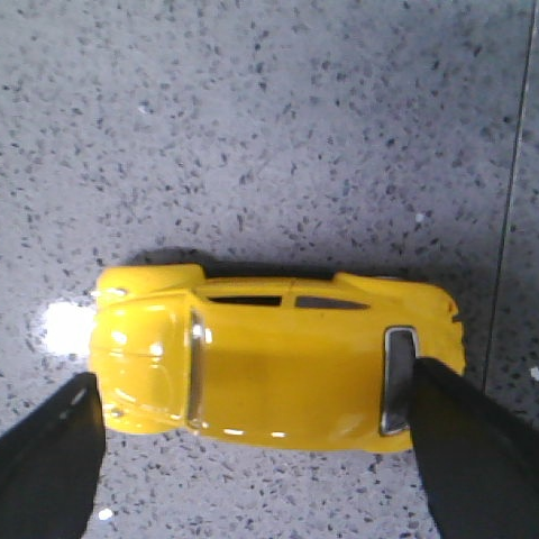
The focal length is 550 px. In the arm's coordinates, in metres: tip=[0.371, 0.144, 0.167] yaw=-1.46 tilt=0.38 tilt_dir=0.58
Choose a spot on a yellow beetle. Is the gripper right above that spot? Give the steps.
Yellow beetle: pixel (275, 362)
Spot straight below the gripper: (277, 387)
Error right in the picture ≈ 0.000 m
Error up in the picture ≈ 0.006 m
Picture right, in the arm's axes = (cos(yaw), sin(yaw)) = (cos(-1.46), sin(-1.46)) = (0.111, -0.994)
Picture up, in the arm's axes = (-sin(yaw), cos(yaw)) = (0.994, 0.111)
Move = error right * picture right + error up * picture up = 0.000 * (0.111, -0.994) + 0.006 * (0.994, 0.111) = (0.006, 0.001) m
New position = tip + move = (0.371, 0.144) + (0.006, 0.001) = (0.377, 0.145) m
Distance to move = sqrt(0.006^2 + 0.001^2) = 0.006 m
Lined up (within 0.02 m)? 0.006 < 0.02, so yes
